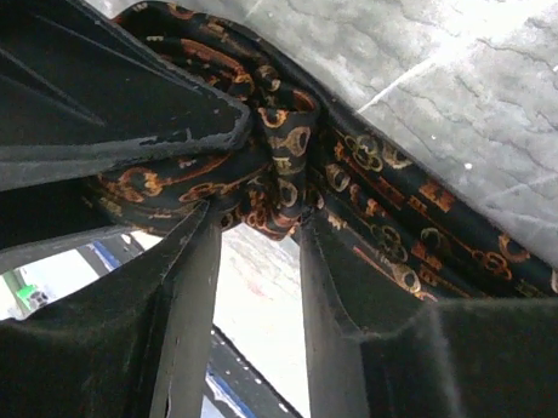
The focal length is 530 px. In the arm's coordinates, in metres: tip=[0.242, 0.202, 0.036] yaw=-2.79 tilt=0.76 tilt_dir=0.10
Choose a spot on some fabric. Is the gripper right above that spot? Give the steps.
Fabric: at (317, 162)
Spot straight below the gripper: (275, 201)
Error right in the picture ≈ 0.005 m
Error up in the picture ≈ 0.010 m
Picture right, in the arm's axes = (cos(yaw), sin(yaw)) = (cos(-2.79), sin(-2.79)) = (-0.939, -0.344)
Picture up, in the arm's axes = (-sin(yaw), cos(yaw)) = (0.344, -0.939)
Move = error right * picture right + error up * picture up = 0.005 * (-0.939, -0.344) + 0.010 * (0.344, -0.939) = (-0.001, -0.011) m
Goal = tip + move = (0.242, 0.202) + (-0.001, -0.011) = (0.241, 0.191) m
Length of the move = sqrt((-0.001)^2 + (-0.011)^2) = 0.011 m
Lined up (within 0.02 m)? 0.011 < 0.02, so yes
